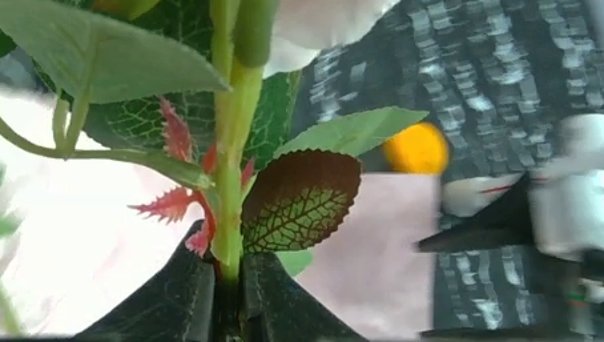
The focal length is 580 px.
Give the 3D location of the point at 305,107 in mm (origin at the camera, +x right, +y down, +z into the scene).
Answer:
(2, -57, 519)

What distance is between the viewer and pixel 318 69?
0.536 m

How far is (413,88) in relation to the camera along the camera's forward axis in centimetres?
60.9

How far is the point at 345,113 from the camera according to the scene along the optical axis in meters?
0.545

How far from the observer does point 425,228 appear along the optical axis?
52.6 cm

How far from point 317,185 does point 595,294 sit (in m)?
0.294

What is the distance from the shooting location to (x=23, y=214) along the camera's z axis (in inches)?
14.13

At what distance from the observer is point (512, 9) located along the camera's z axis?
0.746m

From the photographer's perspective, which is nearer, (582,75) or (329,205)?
(329,205)

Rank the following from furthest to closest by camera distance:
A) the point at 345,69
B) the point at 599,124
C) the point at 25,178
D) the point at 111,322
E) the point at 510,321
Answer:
the point at 510,321 → the point at 345,69 → the point at 599,124 → the point at 25,178 → the point at 111,322

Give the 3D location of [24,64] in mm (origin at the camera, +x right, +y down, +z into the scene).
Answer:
(-191, -73, 377)

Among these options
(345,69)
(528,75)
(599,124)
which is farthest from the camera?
(528,75)

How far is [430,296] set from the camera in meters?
0.564

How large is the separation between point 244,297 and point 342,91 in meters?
0.463

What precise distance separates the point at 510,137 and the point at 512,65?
0.311 ft

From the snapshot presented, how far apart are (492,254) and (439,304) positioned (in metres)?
0.098

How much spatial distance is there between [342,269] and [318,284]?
28 millimetres

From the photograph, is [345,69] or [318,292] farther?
[345,69]

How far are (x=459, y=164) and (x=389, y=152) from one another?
10.7 cm

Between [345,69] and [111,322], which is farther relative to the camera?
[345,69]

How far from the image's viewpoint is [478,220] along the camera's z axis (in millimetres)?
423

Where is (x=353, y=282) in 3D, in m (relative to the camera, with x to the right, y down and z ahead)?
(0.043, 0.096, 0.506)

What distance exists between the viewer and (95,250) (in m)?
0.380
